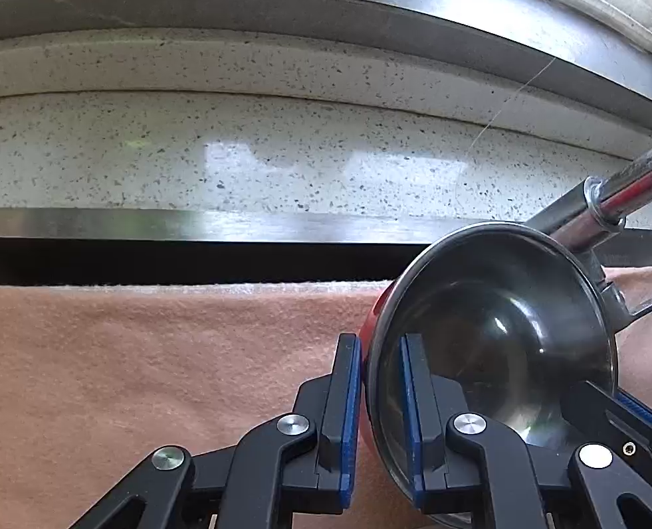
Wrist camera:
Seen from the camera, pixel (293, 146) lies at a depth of 27.0 cm.
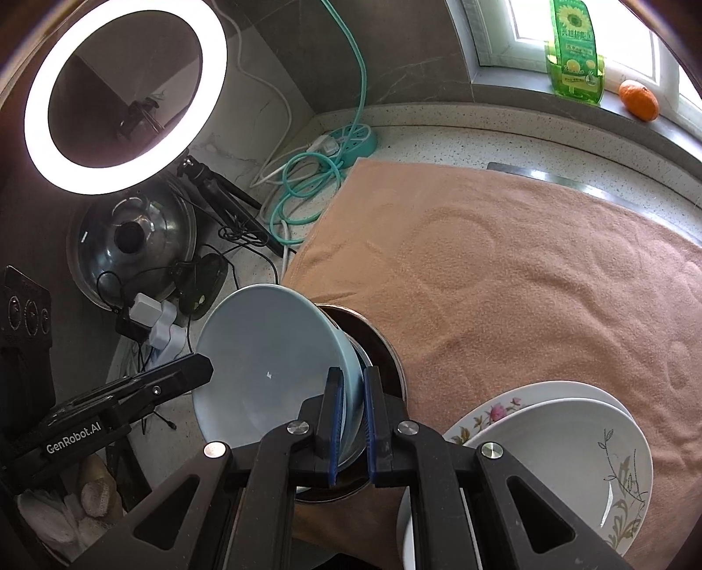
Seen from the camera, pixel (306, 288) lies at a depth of 30.3 cm.
